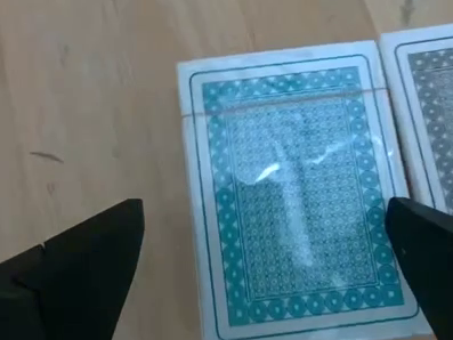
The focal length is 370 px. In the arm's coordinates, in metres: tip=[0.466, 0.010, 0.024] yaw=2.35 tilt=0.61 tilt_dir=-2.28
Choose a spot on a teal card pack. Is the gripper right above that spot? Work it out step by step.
Teal card pack: at (297, 188)
Where the gripper would land: (264, 212)
Error right in the picture ≈ 0.010 m
Error up in the picture ≈ 0.007 m
Picture right, in the arm's axes = (cos(yaw), sin(yaw)) = (cos(2.35), sin(2.35)) = (-0.703, 0.711)
Picture up, in the arm's axes = (-sin(yaw), cos(yaw)) = (-0.711, -0.703)
Move = error right × picture right + error up × picture up = 0.010 × (-0.703, 0.711) + 0.007 × (-0.711, -0.703) = (-0.012, 0.002) m
Target = tip + move = (0.466, 0.010) + (-0.012, 0.002) = (0.454, 0.012) m
Length of the move = √((-0.012)² + 0.002²) = 0.012 m
Lined up (within 0.02 m)? 0.012 < 0.02, so yes
